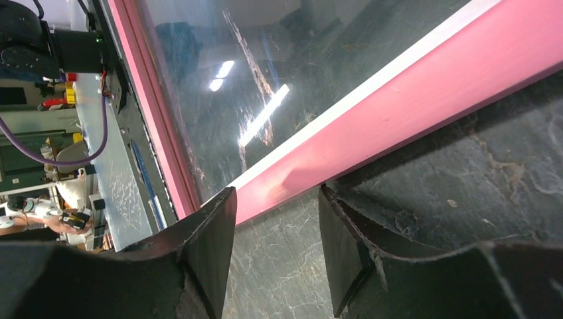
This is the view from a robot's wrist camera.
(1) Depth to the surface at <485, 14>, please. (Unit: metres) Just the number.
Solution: 0.083
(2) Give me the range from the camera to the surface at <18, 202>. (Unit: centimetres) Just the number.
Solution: 75.9
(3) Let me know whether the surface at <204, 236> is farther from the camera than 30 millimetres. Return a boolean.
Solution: True
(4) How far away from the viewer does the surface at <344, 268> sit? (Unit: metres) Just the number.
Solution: 0.089
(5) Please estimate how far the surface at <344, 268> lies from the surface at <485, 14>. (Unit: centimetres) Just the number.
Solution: 8.6
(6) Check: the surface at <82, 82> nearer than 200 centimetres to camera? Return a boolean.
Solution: True
